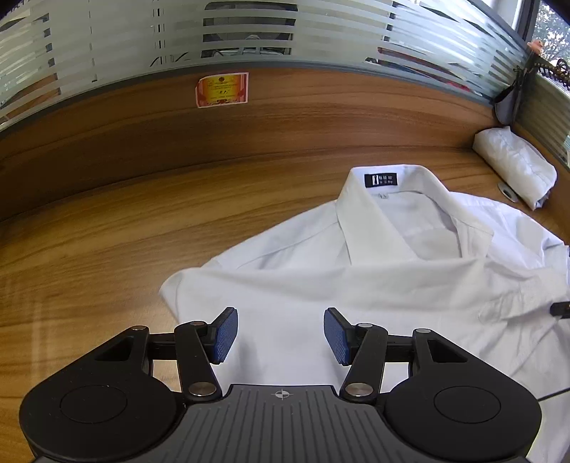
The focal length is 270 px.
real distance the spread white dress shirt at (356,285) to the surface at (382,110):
0.288 m
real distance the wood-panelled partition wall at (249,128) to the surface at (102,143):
0.188 m
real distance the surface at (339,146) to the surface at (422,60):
0.206 m
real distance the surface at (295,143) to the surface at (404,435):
0.362 m
